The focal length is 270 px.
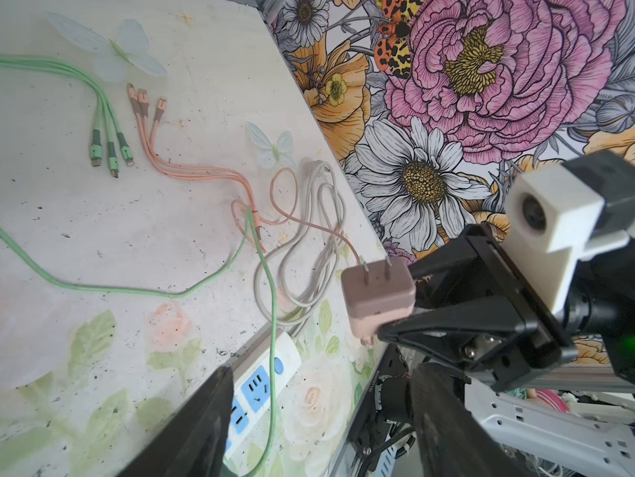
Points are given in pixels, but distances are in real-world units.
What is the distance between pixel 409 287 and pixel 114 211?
12.26 inches

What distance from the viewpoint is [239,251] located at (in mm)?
372

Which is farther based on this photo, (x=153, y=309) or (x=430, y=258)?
(x=153, y=309)

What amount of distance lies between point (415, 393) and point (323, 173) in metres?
0.474

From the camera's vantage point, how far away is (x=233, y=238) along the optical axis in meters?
0.384

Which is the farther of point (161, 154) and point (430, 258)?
point (161, 154)

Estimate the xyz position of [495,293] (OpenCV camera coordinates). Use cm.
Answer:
(11.7, 3.3, 17.3)

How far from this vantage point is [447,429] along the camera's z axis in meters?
0.070

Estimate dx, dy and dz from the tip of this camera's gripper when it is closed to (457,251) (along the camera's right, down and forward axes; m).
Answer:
(0.099, -0.039, 0.095)

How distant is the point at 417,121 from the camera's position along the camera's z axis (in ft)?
1.845

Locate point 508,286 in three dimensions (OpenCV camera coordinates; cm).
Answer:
(12.4, 2.9, 17.0)

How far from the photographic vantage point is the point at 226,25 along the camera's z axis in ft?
1.623

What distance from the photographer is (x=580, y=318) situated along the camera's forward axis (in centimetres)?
18.9

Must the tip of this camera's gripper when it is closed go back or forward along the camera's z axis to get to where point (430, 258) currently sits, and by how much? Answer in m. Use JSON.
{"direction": "forward", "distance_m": 0.095}

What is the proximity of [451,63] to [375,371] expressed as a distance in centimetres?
56.2

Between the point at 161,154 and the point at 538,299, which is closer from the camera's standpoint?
the point at 538,299

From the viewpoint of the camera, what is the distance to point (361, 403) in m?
0.461

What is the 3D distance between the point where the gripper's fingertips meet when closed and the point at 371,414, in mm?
433

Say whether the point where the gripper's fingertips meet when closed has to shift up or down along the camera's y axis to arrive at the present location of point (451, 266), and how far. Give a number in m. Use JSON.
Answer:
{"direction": "up", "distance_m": 0.030}

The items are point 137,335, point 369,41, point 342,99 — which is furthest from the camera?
point 342,99

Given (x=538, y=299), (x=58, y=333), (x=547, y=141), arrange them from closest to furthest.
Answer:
(x=538, y=299)
(x=58, y=333)
(x=547, y=141)

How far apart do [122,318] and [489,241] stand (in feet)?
1.120

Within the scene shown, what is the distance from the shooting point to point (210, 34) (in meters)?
0.461

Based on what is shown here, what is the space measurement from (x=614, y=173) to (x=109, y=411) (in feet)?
1.290

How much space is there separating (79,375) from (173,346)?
0.076 meters

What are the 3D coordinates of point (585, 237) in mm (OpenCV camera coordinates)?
(134, -1, 129)

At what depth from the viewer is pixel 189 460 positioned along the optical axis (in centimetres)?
6.9
